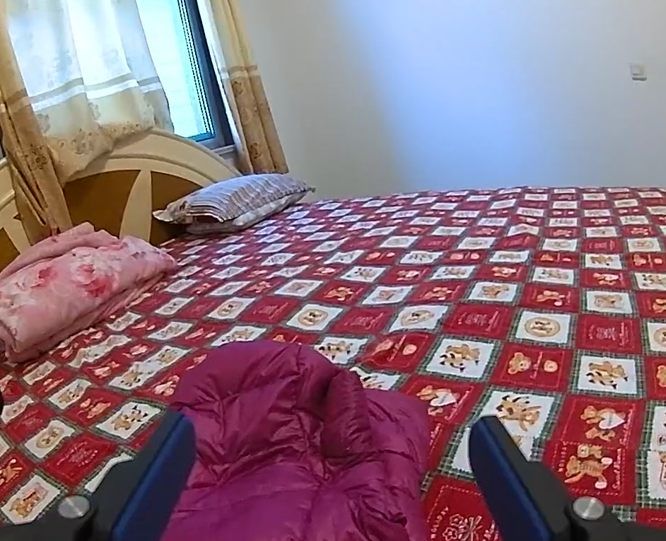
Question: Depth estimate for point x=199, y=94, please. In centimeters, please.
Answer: roughly 205.0 centimeters

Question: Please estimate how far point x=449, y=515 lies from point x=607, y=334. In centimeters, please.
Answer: roughly 35.5 centimeters

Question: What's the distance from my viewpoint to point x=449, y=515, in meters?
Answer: roughly 0.310 meters

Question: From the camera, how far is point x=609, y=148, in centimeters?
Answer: roughly 188.5 centimeters

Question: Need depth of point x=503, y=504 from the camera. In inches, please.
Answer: roughly 3.6 inches

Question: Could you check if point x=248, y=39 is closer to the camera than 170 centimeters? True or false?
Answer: false

